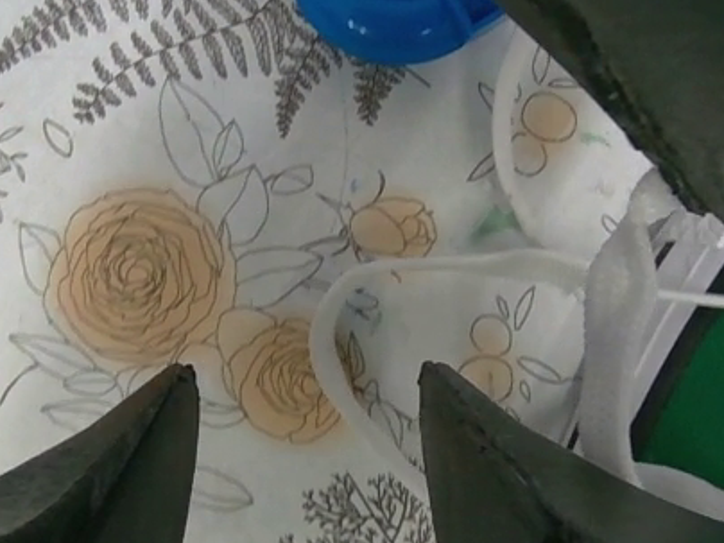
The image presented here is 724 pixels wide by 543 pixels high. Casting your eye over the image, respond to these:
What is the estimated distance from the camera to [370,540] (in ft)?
0.566

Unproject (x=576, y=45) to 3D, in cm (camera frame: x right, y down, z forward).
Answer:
(2.1, -2.3, 7.9)

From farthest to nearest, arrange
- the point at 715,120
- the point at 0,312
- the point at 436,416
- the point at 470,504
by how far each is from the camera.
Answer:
1. the point at 0,312
2. the point at 436,416
3. the point at 470,504
4. the point at 715,120

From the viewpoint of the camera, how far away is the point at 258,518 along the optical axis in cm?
17.0

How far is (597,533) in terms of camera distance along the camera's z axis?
69 millimetres

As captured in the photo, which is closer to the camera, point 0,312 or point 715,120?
point 715,120

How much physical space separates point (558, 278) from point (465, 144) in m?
0.037

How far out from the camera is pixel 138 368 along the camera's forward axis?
0.169 meters

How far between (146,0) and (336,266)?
7.3 cm

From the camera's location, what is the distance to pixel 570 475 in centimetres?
9.0

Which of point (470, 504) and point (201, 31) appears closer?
point (470, 504)

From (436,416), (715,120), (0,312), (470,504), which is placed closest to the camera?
(715,120)

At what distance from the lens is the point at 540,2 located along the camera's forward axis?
0.238 ft

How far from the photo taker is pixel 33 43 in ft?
0.553

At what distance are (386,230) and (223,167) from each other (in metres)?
0.039

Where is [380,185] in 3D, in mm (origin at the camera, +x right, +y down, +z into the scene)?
(4, -19, 175)

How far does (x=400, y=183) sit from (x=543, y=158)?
0.109 feet

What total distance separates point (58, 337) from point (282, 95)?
7.3 centimetres

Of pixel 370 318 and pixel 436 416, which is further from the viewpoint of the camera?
pixel 370 318

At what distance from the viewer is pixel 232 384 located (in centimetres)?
17.1

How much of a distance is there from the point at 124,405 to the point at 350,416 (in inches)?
2.76

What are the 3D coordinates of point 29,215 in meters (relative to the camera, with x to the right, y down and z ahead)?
(-0.074, -0.012, 0.167)

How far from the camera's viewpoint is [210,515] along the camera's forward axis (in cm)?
16.9
